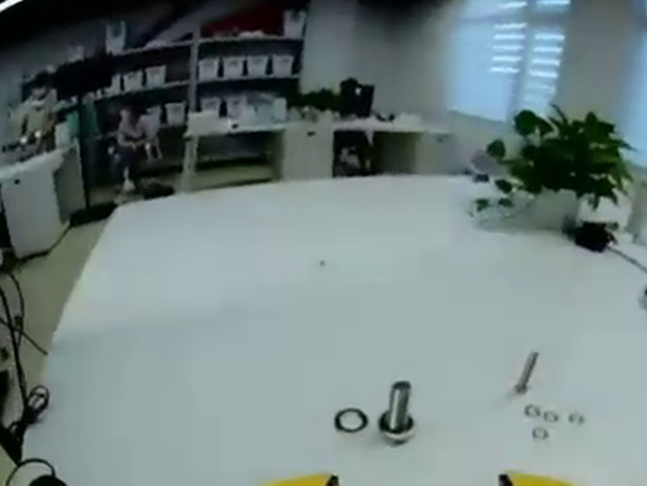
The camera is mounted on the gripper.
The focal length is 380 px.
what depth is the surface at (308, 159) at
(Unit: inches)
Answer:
Around 121.1 inches.
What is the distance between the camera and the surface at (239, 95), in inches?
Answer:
Around 193.8 inches.
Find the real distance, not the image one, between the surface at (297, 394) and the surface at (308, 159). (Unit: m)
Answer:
Around 2.820 meters.
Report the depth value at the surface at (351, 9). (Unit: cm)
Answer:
Around 484.9 centimeters.
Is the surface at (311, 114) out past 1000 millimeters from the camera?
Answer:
Yes.
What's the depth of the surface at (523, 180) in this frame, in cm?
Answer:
Around 87.5 centimeters.
